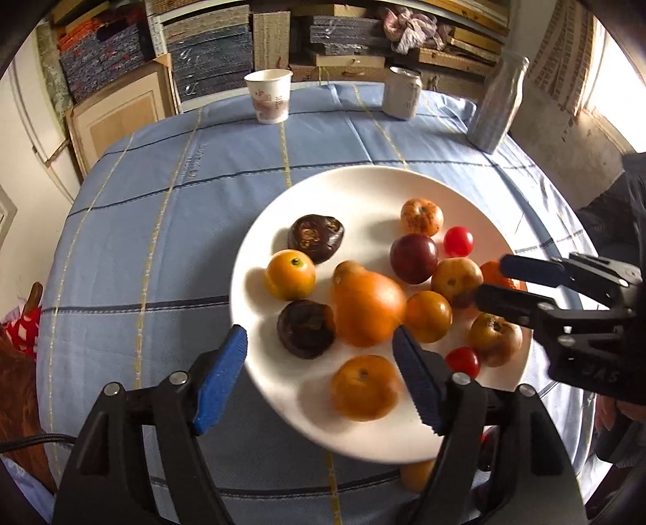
Determine whether the big orange pear at pixel column 365, row 309 or the white plate at pixel column 323, row 190 is closer to the camera. Answer: the big orange pear
Who is nearer to the camera, the blue checked tablecloth at pixel column 162, row 210 or pixel column 381, row 355? Answer: pixel column 381, row 355
Who is nearer to the camera, pixel column 156, row 205 or pixel column 327, row 141? Answer: pixel column 156, row 205
Please tell me the depth of pixel column 176, row 221 as seen from the camera. Answer: 9.5 inches
What distance separates pixel column 374, row 370 from the camera? Answer: 5.3 inches
How far away from the viewer does pixel column 287, row 166 sit? Answer: 11.4 inches
Please tell me the depth of pixel column 322, row 269 as seen from the camera. Answer: 8.0 inches
how far between the white plate at pixel column 323, row 190 and the blue checked tablecloth at pixel column 162, row 210 Answer: 7.7 inches
